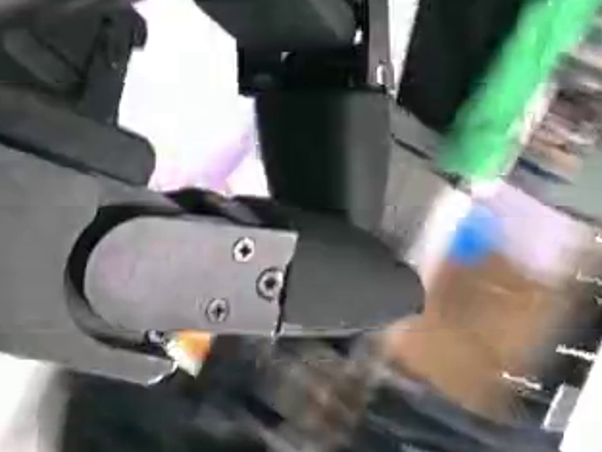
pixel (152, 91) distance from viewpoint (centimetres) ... 35.0
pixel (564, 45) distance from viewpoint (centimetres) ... 114.4
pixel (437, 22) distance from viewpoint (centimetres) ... 96.0
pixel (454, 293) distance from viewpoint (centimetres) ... 142.8
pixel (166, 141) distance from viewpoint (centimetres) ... 38.4
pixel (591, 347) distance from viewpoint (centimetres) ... 402.4
